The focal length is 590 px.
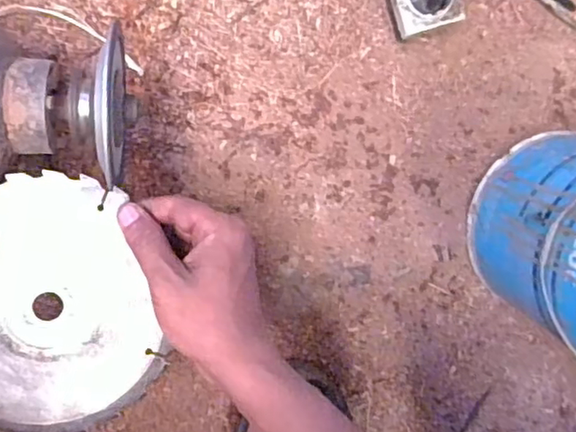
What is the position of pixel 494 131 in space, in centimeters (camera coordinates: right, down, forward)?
(21.1, -8.7, 60.0)

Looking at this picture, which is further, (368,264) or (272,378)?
(368,264)

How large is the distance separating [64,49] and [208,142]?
0.508ft

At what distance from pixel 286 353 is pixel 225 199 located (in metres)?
0.162

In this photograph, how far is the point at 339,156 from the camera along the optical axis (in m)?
0.574

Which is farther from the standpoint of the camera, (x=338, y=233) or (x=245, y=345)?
(x=338, y=233)

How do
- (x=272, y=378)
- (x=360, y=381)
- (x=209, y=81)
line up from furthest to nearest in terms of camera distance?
(x=360, y=381), (x=209, y=81), (x=272, y=378)

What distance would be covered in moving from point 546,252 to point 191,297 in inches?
10.92

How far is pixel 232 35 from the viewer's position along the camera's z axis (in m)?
0.542

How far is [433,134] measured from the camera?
0.589 metres

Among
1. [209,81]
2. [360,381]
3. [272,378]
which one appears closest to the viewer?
[272,378]

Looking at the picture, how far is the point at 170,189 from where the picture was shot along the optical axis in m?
0.543

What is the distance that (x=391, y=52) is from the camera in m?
0.575

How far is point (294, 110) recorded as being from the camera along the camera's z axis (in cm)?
56.1

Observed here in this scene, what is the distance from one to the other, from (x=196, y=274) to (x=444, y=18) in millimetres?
341

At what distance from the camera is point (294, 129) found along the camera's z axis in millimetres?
561

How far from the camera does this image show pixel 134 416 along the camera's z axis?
1.843 feet

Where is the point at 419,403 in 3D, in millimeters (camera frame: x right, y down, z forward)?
(133, 188, 617)

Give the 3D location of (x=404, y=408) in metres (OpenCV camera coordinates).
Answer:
(0.117, 0.194, 0.614)

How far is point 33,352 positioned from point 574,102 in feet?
1.843

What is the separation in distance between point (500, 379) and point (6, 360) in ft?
1.558

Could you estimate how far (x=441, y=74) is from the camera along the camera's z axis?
0.589 metres
